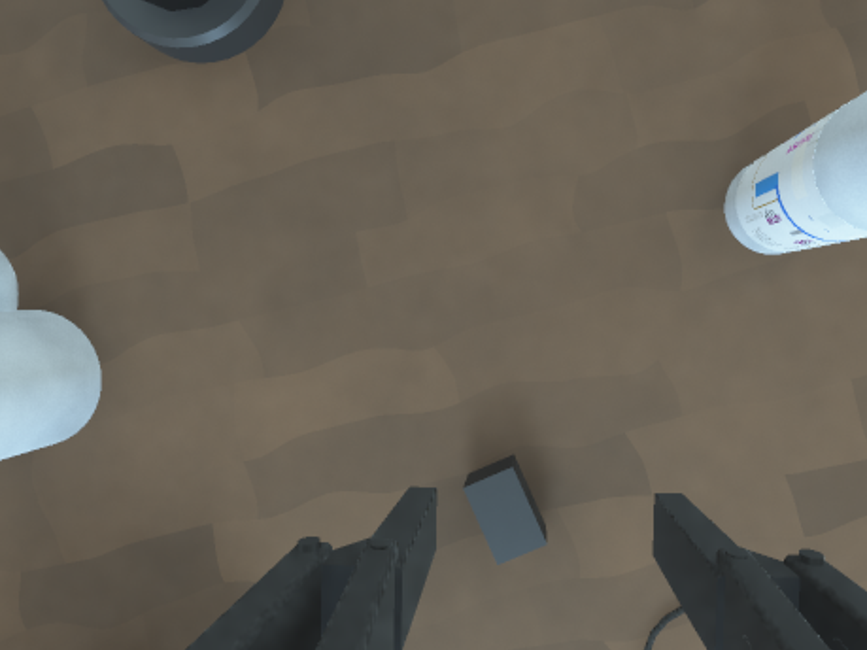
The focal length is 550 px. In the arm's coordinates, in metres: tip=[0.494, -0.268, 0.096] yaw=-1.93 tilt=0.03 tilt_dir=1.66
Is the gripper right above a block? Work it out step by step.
Block: pixel (505, 509)
Going straight down, the gripper lands at: (538, 427)
Error right in the picture ≈ -0.015 m
Error up in the picture ≈ -0.034 m
Picture right, in the arm's axes = (cos(yaw), sin(yaw)) = (cos(-1.93), sin(-1.93)) = (-0.352, -0.936)
Picture up, in the arm's axes = (-sin(yaw), cos(yaw)) = (0.936, -0.352)
Move = error right × picture right + error up × picture up = -0.015 × (-0.352, -0.936) + (-0.034) × (0.936, -0.352) = (-0.027, 0.026) m
Target = tip + move = (0.494, -0.268) + (-0.027, 0.026) = (0.467, -0.242) m
Length of the move = √((-0.027)² + 0.026²) = 0.037 m
Lined up (within 0.02 m)? 0.037 ≥ 0.02, so no
